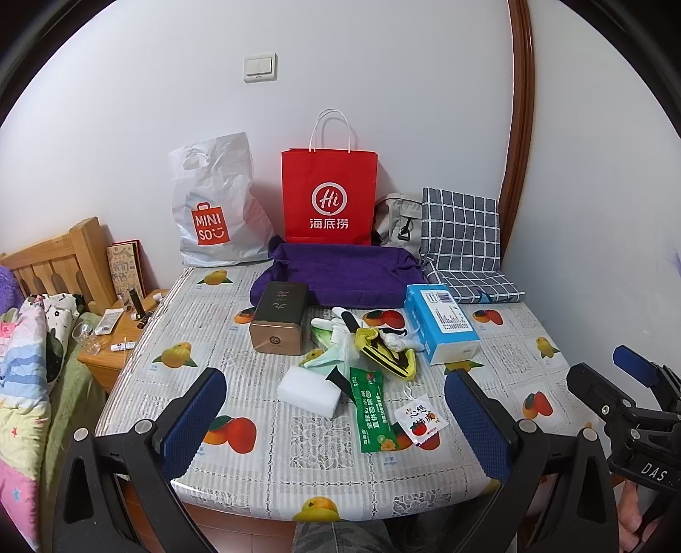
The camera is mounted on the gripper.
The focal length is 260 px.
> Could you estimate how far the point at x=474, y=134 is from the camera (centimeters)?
61.2 centimeters
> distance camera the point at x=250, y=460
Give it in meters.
0.267 meters
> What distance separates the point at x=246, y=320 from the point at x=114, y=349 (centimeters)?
50.2 centimeters
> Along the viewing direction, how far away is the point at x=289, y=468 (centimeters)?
26.4 centimeters
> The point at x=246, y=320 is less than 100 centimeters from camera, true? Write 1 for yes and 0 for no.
1
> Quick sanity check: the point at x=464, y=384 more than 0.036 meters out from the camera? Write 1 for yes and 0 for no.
1
